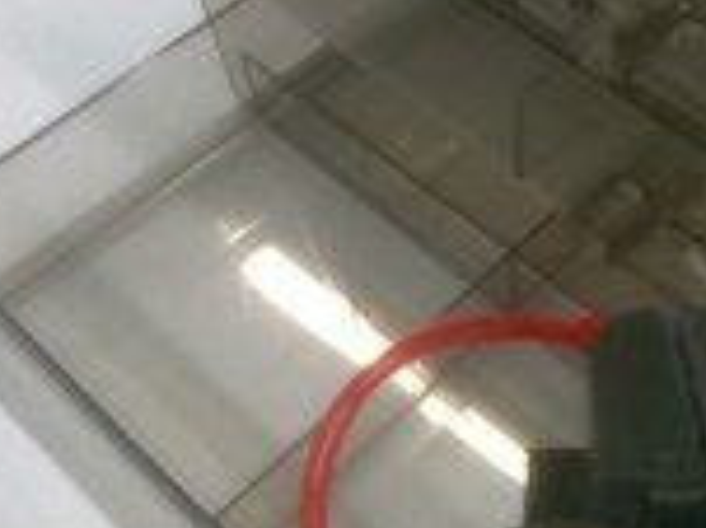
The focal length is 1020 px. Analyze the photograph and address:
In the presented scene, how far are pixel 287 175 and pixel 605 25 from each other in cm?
11.5

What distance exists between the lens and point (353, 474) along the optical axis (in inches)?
6.88

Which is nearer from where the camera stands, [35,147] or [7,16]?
[35,147]

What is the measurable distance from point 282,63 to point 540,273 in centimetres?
7.2

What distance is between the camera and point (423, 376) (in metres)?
0.183

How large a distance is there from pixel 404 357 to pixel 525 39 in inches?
2.52

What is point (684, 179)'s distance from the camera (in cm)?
12.6

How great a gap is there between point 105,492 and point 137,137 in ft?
0.221

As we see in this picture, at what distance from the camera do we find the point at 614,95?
5.03 inches

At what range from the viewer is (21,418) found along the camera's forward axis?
19.3cm

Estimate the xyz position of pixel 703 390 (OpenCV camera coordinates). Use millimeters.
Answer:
(32, 12, 89)

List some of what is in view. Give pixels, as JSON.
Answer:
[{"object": "thin red band", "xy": [353, 464]}]

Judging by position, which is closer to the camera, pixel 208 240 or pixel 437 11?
pixel 437 11

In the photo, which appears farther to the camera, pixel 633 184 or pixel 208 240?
pixel 208 240

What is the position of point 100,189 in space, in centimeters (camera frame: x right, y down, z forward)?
(-4.6, -1.4, 20.8)

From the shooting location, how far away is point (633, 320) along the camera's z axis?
0.127 m

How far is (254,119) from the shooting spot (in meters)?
0.222

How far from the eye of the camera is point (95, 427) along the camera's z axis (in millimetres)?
189
